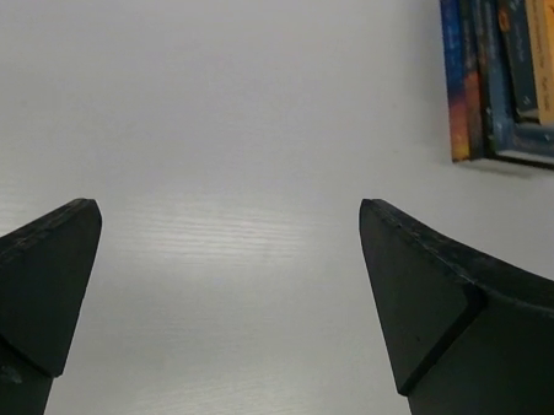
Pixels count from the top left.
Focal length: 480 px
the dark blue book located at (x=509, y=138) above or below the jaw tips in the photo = above
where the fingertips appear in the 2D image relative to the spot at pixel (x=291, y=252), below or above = above
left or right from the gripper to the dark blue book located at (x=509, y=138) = right
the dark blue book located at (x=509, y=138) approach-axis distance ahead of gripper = 23.3 centimetres
